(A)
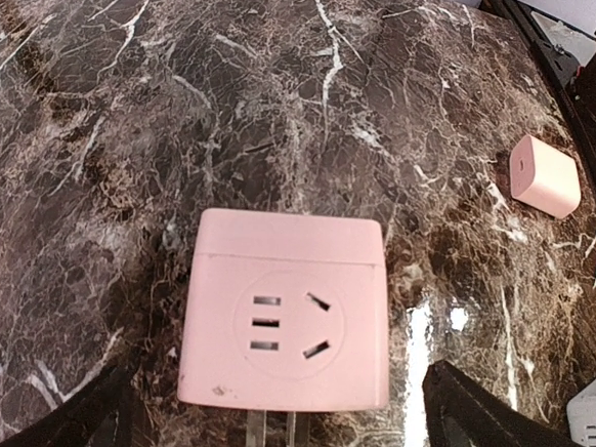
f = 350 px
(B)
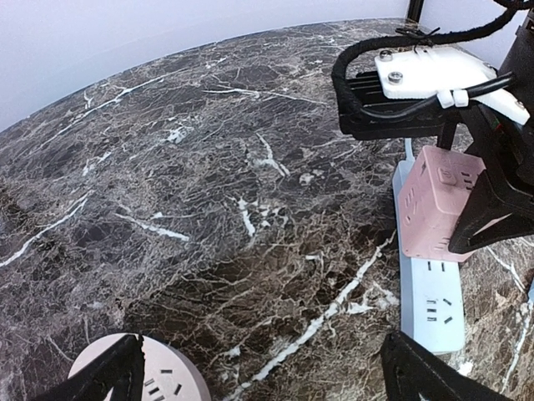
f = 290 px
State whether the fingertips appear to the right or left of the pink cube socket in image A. left
